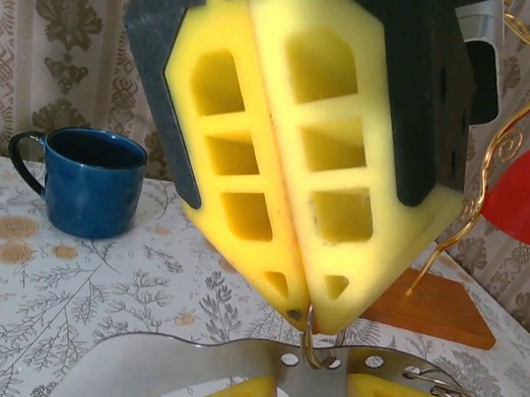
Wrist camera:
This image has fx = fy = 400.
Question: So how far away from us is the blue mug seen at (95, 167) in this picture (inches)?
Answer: Looks like 13.9 in.

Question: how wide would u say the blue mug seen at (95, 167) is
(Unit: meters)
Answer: It's about 0.116 m across.

